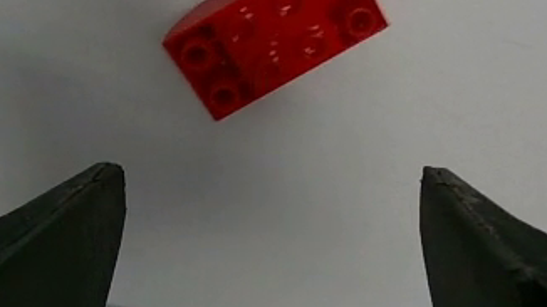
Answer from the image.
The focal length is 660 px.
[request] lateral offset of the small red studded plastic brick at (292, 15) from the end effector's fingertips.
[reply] right by 0.5 cm
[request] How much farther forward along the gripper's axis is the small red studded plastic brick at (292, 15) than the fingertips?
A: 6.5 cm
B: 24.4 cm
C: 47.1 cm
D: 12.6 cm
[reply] A: 6.5 cm
